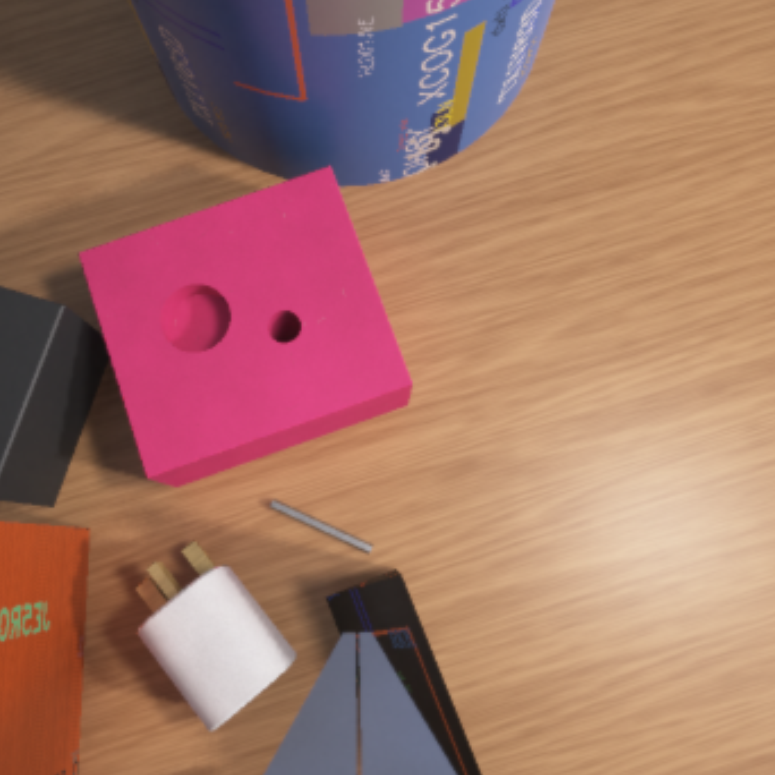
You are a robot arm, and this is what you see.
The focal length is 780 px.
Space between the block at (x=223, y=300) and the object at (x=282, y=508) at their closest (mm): 18 millimetres
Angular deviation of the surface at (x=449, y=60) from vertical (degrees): 0 degrees
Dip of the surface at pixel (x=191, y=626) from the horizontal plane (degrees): 0 degrees
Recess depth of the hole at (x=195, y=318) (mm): 11 millimetres
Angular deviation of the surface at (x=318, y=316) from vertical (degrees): 90 degrees
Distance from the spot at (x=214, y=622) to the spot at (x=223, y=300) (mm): 117 millimetres
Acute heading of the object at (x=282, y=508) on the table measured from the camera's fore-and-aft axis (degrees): 70 degrees
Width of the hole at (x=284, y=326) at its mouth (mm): 12 millimetres
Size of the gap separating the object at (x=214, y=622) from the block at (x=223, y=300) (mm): 23 millimetres
